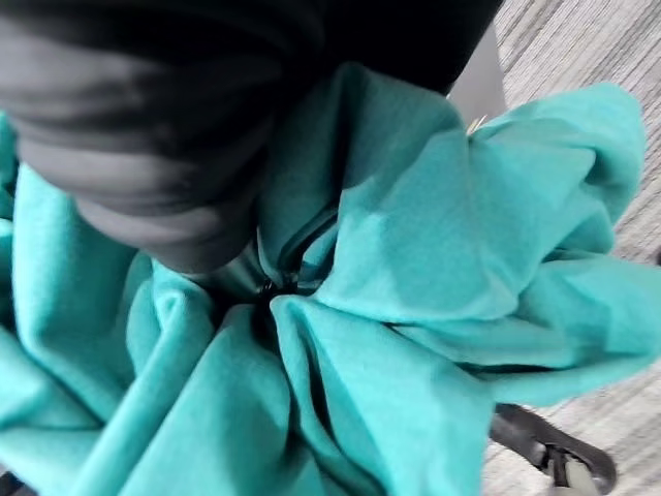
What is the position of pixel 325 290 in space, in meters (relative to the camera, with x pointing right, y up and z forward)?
(0.002, -0.006, 0.069)

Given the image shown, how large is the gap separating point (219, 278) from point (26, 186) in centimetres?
4.2

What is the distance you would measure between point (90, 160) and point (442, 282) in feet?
0.209

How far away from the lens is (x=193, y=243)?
62 mm

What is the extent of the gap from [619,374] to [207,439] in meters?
0.092

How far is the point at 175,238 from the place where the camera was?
0.198 feet

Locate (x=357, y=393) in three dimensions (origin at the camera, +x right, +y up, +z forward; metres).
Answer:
(0.009, -0.027, 0.068)

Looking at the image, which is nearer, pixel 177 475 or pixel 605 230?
pixel 177 475

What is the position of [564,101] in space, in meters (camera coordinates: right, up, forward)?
(0.066, 0.043, 0.087)

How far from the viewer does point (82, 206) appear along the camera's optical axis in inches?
2.41

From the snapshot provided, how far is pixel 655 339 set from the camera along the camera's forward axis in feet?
0.242

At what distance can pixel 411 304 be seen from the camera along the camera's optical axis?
65 mm

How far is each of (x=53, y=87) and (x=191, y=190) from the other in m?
0.020

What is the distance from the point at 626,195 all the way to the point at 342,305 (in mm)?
81

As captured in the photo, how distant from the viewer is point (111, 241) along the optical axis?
7.3cm

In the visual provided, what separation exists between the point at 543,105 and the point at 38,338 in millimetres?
134

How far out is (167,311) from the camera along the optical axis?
72 millimetres

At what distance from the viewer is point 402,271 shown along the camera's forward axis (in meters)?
0.065

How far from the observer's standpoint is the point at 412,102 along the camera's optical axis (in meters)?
0.062
